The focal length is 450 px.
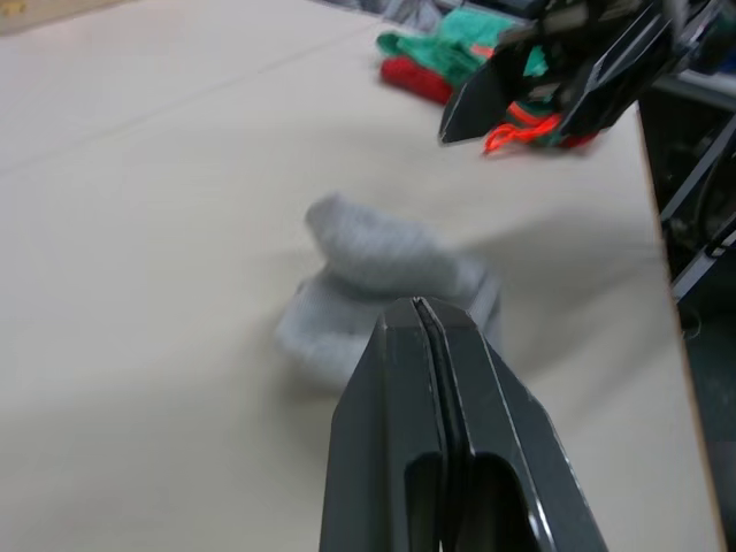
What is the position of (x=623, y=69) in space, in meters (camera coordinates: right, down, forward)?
(0.099, -0.079, 0.171)

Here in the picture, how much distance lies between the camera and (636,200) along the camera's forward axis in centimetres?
39.0

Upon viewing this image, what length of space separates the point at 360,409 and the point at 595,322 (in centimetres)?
23.0

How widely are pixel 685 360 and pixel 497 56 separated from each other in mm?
196

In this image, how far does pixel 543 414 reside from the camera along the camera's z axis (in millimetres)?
64

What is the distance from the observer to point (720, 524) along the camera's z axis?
178 mm

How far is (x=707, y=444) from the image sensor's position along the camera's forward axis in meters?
0.208

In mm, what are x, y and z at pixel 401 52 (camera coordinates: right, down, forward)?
(39, -247, 499)

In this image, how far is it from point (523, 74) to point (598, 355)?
0.156 meters

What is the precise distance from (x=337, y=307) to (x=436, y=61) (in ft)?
1.263

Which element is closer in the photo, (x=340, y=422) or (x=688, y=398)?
(x=340, y=422)

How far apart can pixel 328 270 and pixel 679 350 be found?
0.207 m

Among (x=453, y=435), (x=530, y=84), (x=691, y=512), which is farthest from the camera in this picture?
(x=530, y=84)

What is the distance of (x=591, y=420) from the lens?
20.3cm

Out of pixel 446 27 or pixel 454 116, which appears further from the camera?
pixel 446 27

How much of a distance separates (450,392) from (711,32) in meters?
0.222

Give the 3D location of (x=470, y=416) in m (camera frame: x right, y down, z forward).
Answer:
(0.014, 0.019, 0.060)

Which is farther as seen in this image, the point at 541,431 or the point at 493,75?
the point at 493,75

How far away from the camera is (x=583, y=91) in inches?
6.55

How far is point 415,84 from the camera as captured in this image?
479 millimetres

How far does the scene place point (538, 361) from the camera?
22.3 cm

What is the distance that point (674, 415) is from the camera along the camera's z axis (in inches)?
8.49

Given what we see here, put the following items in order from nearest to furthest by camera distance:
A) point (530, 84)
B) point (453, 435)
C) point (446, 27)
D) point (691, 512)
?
point (453, 435) → point (691, 512) → point (530, 84) → point (446, 27)
